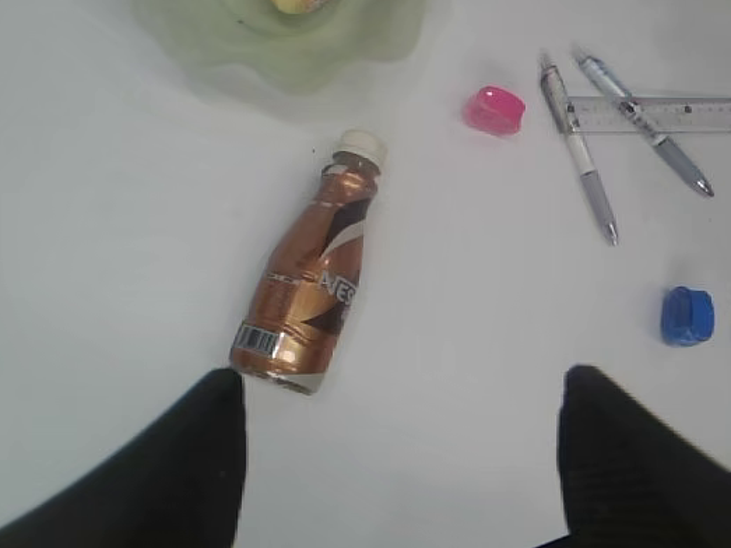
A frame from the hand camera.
1. Length of the straight line joining the coffee bottle @ column 309, row 280 and the surface at column 160, row 83? Roughly is fine.
approx. 7 inches
2. Determine the distance from the surface at column 309, row 123 to the surface at column 558, row 4. Roughly is fine.
approx. 8 inches
3. camera to the surface at column 309, row 123 longer than camera to the coffee bottle @ column 309, row 280? (Y/N)
Y
4. Which one is more distant from the lens: the surface at column 49, row 343 or the surface at column 558, row 4?
the surface at column 558, row 4
5. Report the depth value at the surface at column 508, row 11. Roughly is fine.
approx. 20 inches
